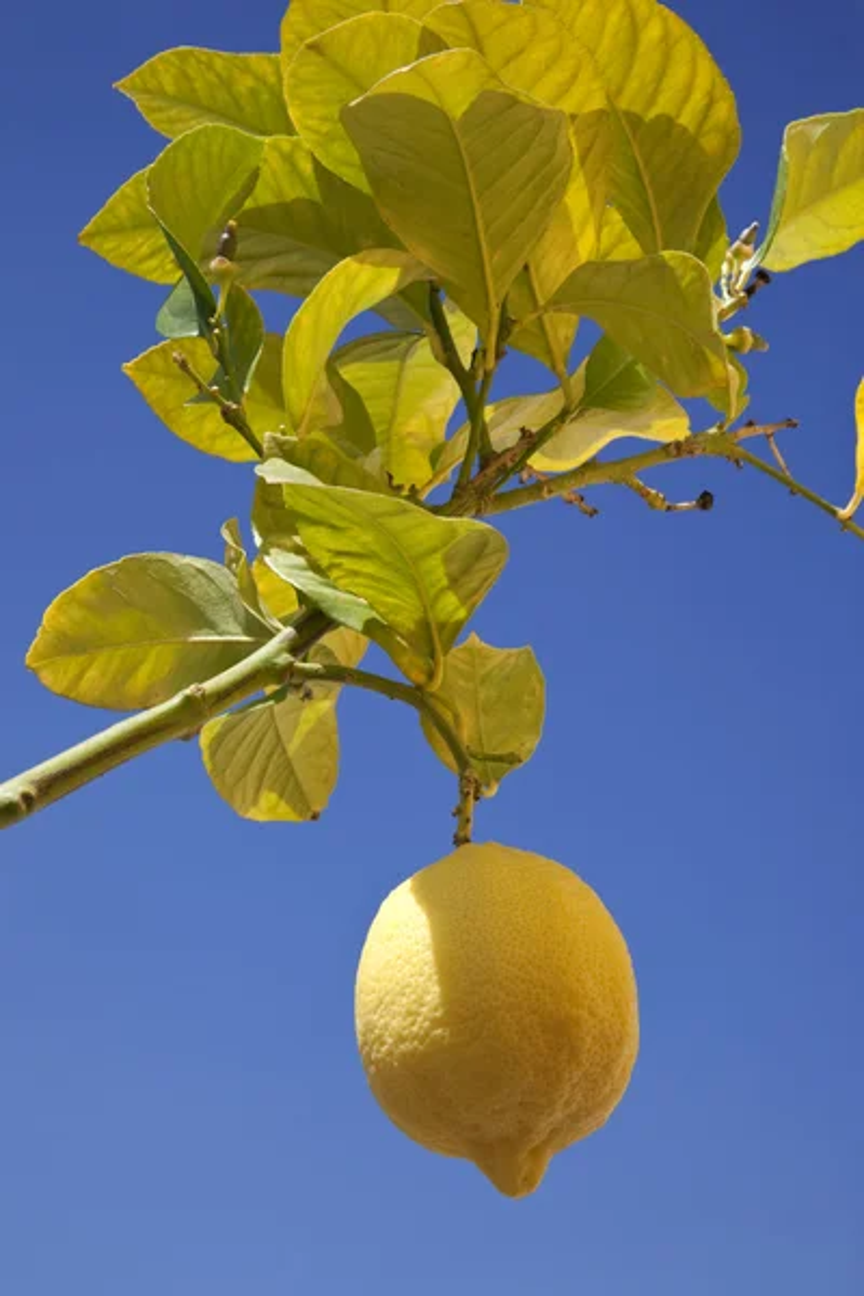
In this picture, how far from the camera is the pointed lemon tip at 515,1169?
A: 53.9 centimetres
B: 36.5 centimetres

A

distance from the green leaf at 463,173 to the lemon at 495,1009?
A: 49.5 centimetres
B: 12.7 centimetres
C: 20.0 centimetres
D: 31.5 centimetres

C

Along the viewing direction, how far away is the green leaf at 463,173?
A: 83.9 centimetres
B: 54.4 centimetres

B

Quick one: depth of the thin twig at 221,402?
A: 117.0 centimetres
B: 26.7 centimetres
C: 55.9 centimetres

C

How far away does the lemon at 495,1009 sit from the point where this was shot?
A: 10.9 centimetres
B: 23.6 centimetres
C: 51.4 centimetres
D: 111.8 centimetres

C

